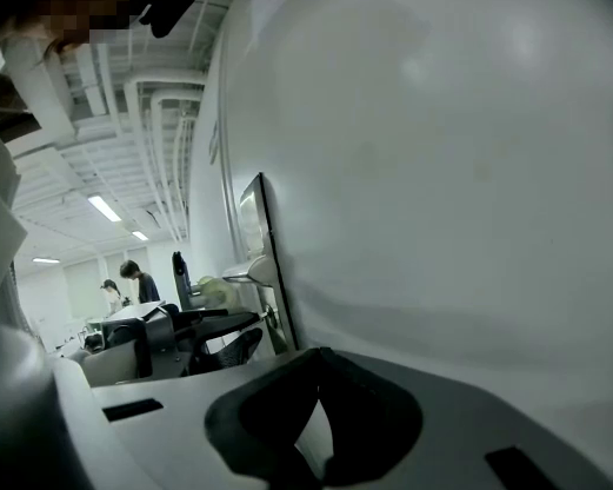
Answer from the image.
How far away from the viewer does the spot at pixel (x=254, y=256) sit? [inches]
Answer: Around 10.2 in
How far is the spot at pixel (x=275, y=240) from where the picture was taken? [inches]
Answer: Around 9.0 in
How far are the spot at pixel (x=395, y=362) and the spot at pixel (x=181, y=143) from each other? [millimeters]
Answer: Around 2061 mm
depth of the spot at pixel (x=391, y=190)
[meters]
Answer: Around 0.101 m
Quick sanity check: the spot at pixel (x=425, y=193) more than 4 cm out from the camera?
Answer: Yes
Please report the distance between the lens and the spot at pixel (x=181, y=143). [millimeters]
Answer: Around 1381 mm
